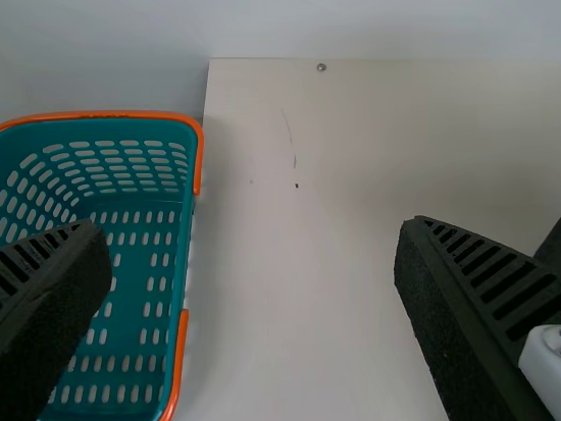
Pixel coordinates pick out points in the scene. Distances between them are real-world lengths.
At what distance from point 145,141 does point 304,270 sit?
0.854ft

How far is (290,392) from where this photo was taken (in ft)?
1.313

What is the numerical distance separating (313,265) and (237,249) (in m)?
0.090

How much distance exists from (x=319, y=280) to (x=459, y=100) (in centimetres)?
33.9

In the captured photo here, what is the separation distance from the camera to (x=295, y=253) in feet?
1.521

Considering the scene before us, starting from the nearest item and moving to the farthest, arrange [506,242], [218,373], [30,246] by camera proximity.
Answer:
[30,246], [218,373], [506,242]

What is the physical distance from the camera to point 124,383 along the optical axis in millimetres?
467

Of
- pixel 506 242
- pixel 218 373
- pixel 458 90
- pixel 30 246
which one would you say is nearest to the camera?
pixel 30 246

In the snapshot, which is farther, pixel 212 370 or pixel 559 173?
pixel 559 173

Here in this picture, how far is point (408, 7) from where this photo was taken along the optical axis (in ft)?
1.714

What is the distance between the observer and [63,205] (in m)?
0.559

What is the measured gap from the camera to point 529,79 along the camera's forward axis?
0.584 meters

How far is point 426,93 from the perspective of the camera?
56.9 cm

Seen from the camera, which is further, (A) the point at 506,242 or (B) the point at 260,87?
(B) the point at 260,87

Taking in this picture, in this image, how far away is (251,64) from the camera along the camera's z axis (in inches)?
23.32

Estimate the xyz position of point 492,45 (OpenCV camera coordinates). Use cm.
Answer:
(31.5, -24.6, 57.7)

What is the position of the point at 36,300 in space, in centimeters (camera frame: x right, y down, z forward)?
(-4.9, 1.8, 8.0)

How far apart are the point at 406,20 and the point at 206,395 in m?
0.530

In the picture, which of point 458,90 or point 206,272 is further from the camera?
point 458,90

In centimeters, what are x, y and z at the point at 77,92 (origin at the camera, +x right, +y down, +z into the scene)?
(-34.8, -20.3, 66.9)

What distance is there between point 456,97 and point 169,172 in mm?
425

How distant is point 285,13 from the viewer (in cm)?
53.1

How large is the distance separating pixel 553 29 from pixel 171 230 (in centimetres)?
61.2
